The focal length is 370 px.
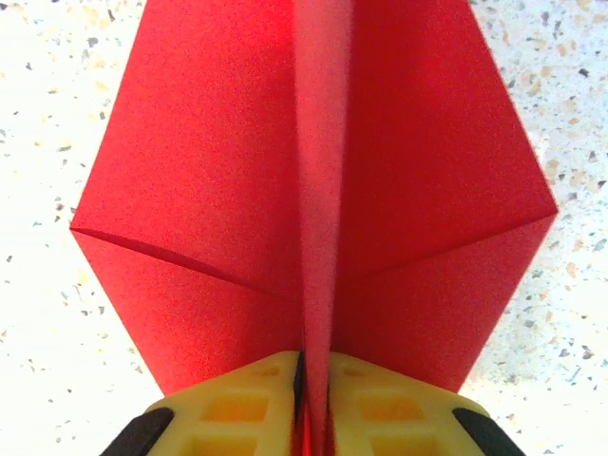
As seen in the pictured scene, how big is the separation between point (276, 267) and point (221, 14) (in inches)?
2.33

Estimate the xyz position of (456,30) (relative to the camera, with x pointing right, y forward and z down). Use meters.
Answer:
(0.034, 0.082, -0.045)

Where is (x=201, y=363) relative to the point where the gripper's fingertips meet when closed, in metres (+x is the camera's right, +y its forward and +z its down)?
(-0.028, 0.001, -0.001)

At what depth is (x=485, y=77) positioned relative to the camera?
8.3 centimetres

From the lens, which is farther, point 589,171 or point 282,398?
point 589,171

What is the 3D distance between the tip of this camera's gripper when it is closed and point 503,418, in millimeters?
53

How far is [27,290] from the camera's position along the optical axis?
0.10 meters

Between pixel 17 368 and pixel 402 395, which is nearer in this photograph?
pixel 402 395

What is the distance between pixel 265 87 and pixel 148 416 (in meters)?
0.07

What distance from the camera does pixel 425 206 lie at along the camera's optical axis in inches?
3.39

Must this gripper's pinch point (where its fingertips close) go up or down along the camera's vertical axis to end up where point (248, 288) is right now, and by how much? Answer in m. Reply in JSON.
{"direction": "up", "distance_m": 0.021}

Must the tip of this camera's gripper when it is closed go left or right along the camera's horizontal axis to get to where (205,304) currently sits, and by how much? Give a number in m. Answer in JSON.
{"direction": "left", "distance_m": 0.026}

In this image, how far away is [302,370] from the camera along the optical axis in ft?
0.27

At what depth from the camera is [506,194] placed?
0.283 feet

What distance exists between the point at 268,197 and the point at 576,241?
0.249ft

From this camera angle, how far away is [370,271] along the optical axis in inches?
3.46

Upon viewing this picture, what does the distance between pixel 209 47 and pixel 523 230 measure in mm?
85

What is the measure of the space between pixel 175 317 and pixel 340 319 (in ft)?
0.13

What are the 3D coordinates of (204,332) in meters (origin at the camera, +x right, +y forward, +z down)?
(-0.025, 0.092, 0.025)

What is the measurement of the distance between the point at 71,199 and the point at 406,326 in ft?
0.29

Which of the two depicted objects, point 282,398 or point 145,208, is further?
point 145,208

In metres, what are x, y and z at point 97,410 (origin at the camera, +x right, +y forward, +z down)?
(-0.057, 0.101, 0.049)

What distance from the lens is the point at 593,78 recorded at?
0.09 m

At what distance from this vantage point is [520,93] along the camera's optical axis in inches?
3.42

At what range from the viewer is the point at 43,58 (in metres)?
0.09
